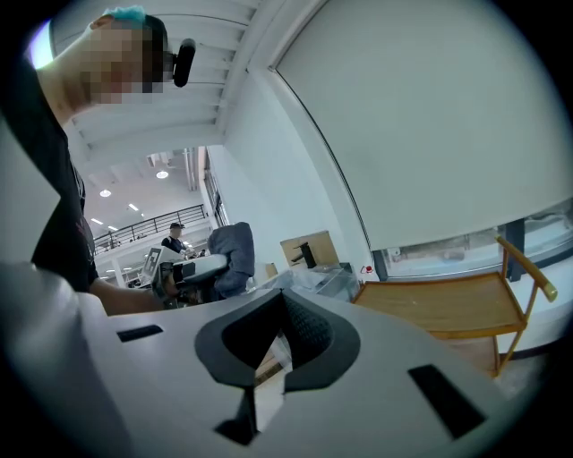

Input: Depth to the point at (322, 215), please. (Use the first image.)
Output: 81.5 cm.
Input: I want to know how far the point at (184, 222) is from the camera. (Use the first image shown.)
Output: 559.9 cm.
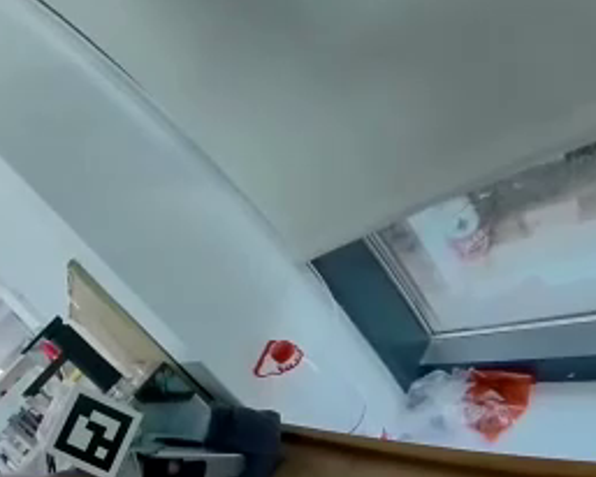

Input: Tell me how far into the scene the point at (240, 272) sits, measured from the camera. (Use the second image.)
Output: 52.7 cm.
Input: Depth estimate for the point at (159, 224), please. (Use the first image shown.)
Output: 491.6 cm.
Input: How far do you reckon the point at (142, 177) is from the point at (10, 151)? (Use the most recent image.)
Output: 19.0 cm.
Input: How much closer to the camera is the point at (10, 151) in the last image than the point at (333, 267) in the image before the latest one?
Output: 35.2 cm.
